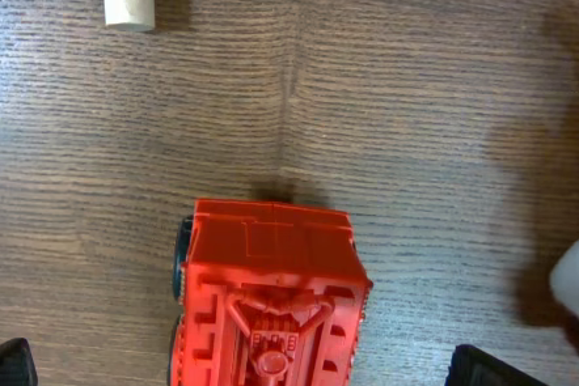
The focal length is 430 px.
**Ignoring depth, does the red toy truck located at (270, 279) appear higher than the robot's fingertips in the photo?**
Yes.

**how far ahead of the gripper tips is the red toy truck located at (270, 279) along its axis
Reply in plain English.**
The along-axis distance from the fingertips to the red toy truck located at (270, 279) works out to 1.3 centimeters.

